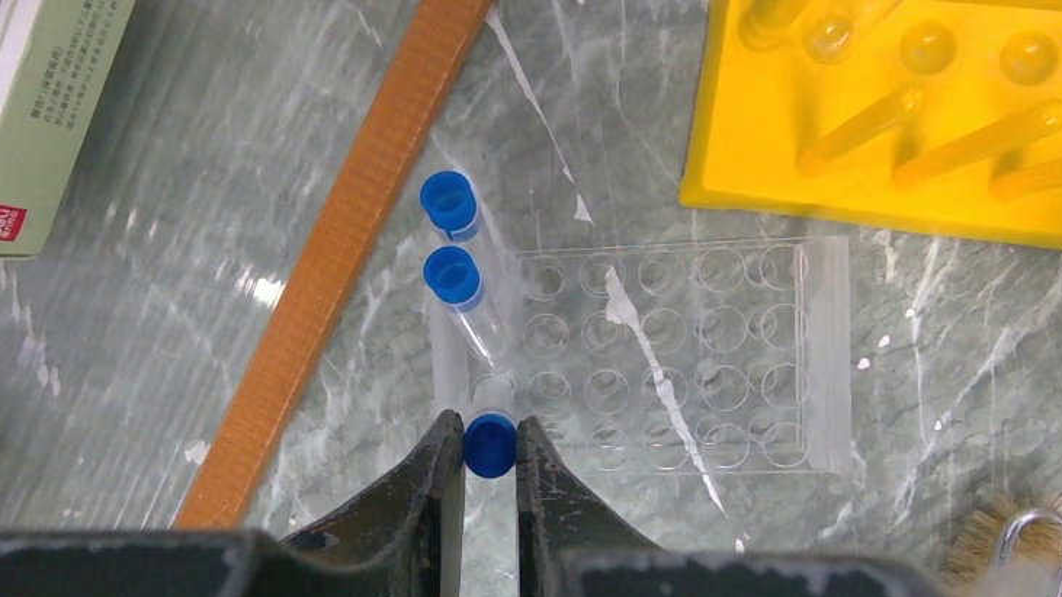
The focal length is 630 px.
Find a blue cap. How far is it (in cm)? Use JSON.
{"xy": [490, 429], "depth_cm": 13.6}
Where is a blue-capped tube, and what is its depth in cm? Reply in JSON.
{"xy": [452, 275], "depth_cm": 15.7}
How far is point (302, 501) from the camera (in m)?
0.251
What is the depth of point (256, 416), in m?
0.225
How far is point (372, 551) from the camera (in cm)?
7.2
